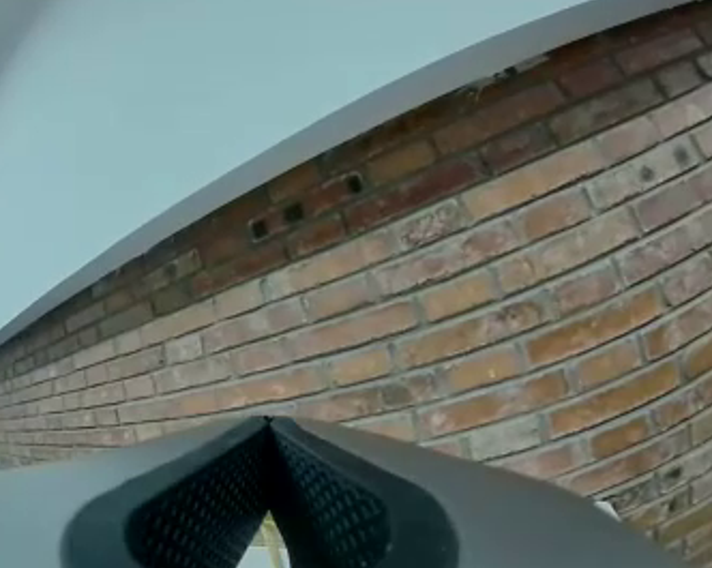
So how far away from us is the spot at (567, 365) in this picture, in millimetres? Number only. 463
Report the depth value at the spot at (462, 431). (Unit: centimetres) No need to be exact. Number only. 49
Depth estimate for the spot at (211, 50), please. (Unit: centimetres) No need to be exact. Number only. 45
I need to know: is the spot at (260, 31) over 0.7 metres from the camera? No.
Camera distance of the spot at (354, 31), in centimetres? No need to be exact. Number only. 40
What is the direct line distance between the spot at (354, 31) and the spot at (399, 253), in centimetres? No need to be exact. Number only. 34
